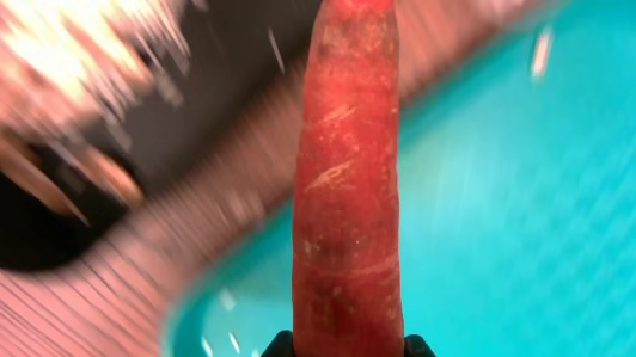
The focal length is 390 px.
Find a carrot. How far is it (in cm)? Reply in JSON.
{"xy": [347, 303], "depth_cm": 7.8}
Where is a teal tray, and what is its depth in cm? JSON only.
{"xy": [566, 167], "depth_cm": 19.6}
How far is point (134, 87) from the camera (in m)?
0.160
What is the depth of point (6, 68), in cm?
14.5
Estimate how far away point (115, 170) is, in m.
0.166
